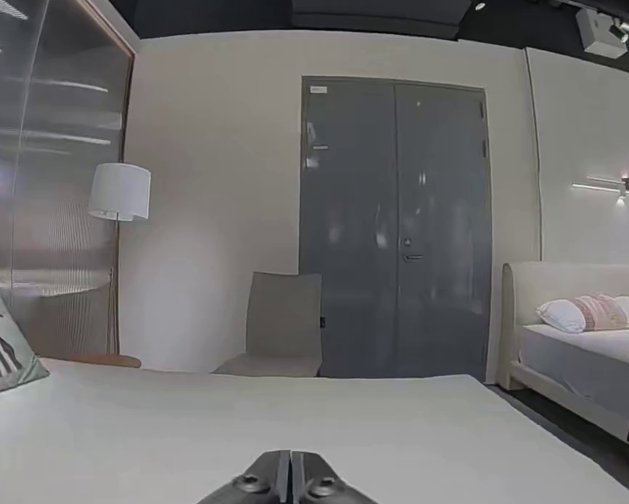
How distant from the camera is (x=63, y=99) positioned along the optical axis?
210.7cm

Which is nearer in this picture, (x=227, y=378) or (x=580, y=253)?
(x=227, y=378)

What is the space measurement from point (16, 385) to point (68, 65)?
2.046 metres

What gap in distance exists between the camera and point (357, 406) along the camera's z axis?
106.5 cm

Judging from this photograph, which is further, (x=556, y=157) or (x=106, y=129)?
(x=556, y=157)

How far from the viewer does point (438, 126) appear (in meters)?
3.014

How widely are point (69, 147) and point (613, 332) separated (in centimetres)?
365.1

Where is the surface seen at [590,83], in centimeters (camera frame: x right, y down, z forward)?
(249.9, -155.3, 303.1)

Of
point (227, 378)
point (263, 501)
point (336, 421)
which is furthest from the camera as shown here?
point (227, 378)

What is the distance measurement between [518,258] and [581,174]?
957 millimetres

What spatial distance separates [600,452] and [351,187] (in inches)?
91.50

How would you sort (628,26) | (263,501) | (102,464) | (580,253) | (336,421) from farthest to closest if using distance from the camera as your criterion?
(580,253) > (628,26) > (336,421) > (102,464) > (263,501)

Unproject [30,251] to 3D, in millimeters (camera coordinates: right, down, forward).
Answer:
(-1513, -21, 1870)

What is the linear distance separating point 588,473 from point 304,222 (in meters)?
2.513

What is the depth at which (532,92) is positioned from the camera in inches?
119.26

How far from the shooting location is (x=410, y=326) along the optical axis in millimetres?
2954

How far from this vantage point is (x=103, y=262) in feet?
8.835

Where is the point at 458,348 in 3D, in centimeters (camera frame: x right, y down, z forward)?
(110.2, 72.5, 296.0)

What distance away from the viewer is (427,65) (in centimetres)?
303.4

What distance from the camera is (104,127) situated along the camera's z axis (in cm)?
266.1

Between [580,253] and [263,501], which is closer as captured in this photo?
[263,501]

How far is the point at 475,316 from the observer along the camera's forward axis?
296.8cm

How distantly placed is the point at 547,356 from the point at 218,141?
271.7 centimetres
